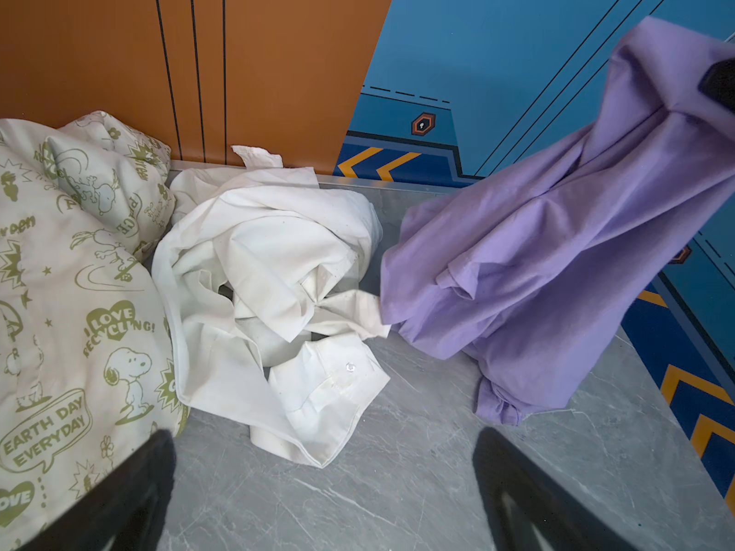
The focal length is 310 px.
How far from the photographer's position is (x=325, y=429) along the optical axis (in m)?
0.372

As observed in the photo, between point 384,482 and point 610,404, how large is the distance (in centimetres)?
42.5

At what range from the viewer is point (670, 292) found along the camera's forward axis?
68.1cm

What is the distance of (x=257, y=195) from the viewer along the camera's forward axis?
350mm

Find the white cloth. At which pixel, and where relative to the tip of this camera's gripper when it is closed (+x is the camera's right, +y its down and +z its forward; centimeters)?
(279,286), offset (-9.2, -3.8, 25.6)

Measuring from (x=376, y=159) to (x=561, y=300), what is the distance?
0.397 meters

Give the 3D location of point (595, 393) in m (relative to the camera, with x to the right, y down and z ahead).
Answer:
(0.372, 0.182, 0.568)

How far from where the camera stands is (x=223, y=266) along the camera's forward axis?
335 millimetres

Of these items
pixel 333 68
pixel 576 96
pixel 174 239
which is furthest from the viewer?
pixel 576 96

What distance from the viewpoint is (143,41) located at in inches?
13.82

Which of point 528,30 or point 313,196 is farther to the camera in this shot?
point 528,30

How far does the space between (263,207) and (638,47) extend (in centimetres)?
34.5

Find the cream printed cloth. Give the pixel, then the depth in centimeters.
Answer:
[17, 310], 21.8 centimeters

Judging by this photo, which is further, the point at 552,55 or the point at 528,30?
the point at 552,55

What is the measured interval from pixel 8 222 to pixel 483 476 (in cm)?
37.9

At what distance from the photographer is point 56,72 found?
1.146 feet

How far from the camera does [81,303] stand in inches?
8.89

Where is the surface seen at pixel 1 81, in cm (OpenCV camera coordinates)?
(-47.9, -23.7, 34.0)

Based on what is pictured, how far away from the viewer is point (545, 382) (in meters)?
0.380
